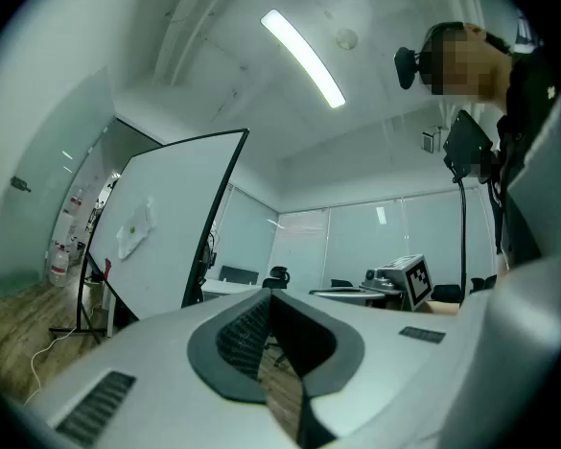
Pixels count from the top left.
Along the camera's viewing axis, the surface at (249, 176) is 2.6 m out.
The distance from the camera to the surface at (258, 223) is 2.7 m.
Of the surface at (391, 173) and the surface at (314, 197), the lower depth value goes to the surface at (391, 173).
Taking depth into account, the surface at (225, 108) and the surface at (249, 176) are 1.3 m apart.
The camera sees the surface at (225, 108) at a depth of 2.0 m.
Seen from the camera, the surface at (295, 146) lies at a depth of 2.9 m.
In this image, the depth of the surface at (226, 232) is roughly 2.3 m.
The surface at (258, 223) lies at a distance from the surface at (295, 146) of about 1.8 m.
